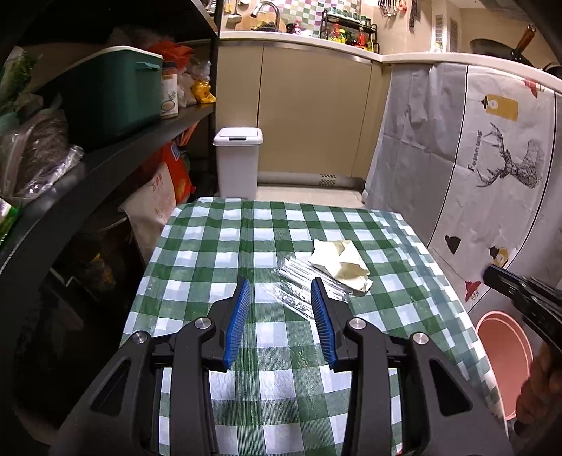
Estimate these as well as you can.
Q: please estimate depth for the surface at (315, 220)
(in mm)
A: Depth: 396 millimeters.
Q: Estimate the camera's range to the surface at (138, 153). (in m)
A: 0.260 meters, roughly.
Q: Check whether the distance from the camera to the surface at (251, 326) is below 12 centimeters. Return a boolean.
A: False
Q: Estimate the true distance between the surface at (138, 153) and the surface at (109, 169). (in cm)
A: Approximately 8.2 centimeters.
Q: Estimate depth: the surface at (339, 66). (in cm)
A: I'd estimate 79.8 centimeters.
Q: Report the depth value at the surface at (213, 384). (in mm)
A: The depth is 156 millimeters.
